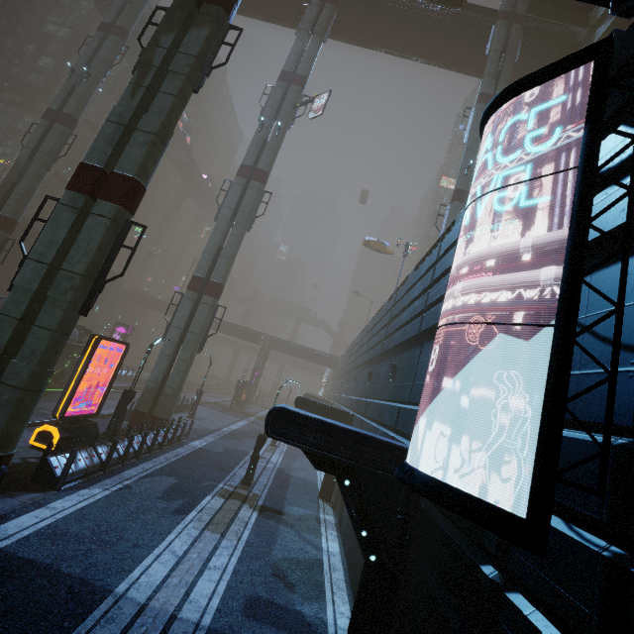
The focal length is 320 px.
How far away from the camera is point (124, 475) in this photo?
12.8m

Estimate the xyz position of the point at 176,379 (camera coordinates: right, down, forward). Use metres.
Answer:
(-8.65, 3.88, 19.56)

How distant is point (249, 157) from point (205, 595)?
24247 millimetres

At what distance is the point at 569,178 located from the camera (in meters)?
4.97

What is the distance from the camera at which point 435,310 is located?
9633mm

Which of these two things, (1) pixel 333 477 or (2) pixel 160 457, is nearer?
(2) pixel 160 457

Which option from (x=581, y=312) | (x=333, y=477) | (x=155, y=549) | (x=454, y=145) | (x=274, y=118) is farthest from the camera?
(x=454, y=145)

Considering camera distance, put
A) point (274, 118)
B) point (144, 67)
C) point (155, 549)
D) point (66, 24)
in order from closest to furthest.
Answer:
point (155, 549) → point (144, 67) → point (274, 118) → point (66, 24)

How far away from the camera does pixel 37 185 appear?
2288 centimetres

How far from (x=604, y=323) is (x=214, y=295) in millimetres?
19852

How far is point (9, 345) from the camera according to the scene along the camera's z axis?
940 cm

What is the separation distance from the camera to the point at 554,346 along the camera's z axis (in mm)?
3514

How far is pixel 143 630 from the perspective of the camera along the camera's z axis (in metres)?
6.30

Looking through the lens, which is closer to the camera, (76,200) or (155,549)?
(155,549)

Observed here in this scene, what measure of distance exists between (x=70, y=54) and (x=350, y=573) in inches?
2883

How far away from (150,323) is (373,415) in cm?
6500

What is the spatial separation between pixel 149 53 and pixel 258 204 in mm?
11285

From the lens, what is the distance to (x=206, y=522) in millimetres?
11273

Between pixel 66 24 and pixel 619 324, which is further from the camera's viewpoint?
pixel 66 24

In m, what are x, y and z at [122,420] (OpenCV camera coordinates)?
(-10.36, 5.51, 16.88)

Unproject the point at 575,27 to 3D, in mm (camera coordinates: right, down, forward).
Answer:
(22641, -25422, 27812)

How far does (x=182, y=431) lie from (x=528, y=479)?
64.6ft

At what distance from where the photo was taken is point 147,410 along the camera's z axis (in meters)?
19.1
